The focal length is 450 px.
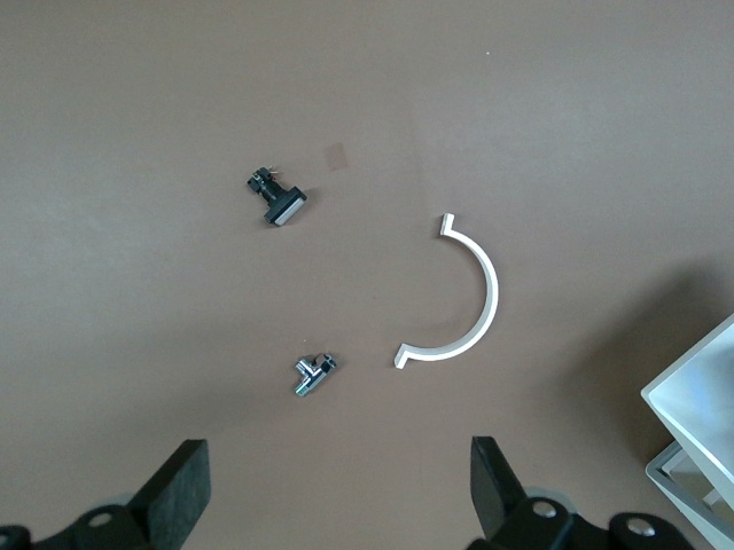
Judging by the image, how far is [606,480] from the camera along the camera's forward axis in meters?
0.585

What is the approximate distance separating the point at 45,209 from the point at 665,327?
77.3cm

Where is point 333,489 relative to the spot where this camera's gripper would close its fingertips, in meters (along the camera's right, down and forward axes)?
(-0.038, 0.209, 0.407)

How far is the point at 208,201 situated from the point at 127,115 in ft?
0.433

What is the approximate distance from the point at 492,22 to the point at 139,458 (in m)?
0.683

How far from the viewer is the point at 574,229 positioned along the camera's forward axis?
54.4cm

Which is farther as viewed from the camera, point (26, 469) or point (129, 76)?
point (26, 469)

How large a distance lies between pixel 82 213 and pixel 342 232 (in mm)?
307

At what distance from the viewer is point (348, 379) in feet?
1.818

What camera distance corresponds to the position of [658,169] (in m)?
0.539

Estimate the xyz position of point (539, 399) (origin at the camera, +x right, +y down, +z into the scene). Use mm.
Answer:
(217, 153, 567)

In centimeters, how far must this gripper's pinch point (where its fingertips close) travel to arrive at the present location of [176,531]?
6.0

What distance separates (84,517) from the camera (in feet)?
0.343

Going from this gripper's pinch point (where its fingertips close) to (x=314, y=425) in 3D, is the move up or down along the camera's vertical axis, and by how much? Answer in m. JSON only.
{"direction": "down", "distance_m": 0.122}

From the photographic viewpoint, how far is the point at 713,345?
450 mm

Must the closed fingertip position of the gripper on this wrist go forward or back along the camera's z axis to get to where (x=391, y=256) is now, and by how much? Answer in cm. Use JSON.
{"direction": "forward", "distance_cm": 37.4}

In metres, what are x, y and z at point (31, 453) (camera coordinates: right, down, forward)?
(-0.423, 0.216, 0.550)

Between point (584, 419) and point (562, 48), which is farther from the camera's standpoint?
point (584, 419)

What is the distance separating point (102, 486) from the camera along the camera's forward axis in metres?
0.559

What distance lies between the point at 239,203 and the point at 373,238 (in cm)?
16.4

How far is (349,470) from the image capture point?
1.866ft

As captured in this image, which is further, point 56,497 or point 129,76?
point 56,497

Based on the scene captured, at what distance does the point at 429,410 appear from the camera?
563 millimetres

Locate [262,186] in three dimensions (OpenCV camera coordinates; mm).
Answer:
(-124, -107, 506)

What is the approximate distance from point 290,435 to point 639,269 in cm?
48.5
